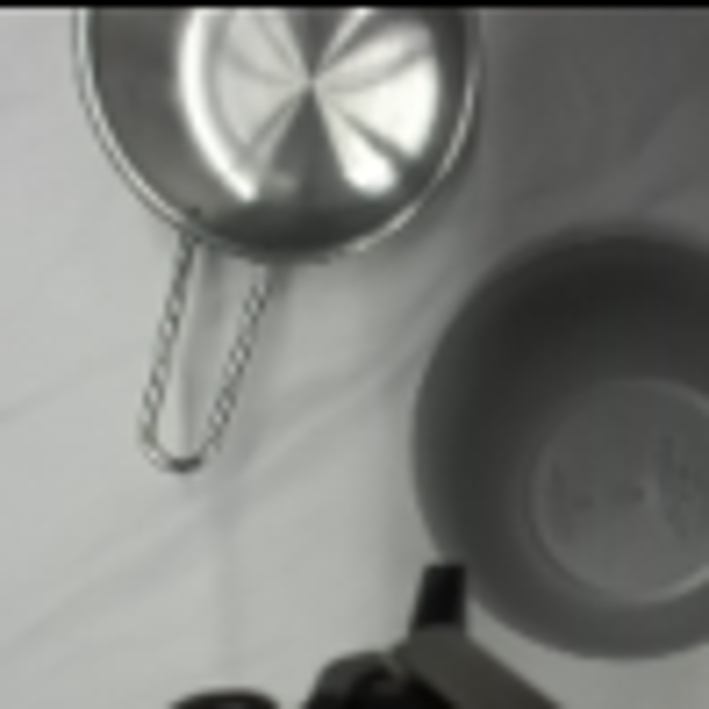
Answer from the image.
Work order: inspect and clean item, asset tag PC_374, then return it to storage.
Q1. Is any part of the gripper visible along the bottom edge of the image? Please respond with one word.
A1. Yes

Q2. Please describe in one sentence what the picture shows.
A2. The picture shows a shiny metal vessel with a twisted wire handle and a round, dark grey bowl on a pale, creased cloth-like surface, with part of a dark gripper visible at the bottom.

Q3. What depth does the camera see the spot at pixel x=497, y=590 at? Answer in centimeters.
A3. Roughly 33.2 cm.

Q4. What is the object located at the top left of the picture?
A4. A shiny metal pan or bowl with a looped handle

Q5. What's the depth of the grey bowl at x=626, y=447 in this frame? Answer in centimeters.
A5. Roughly 30.1 cm.

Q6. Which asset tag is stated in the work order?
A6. PC_374

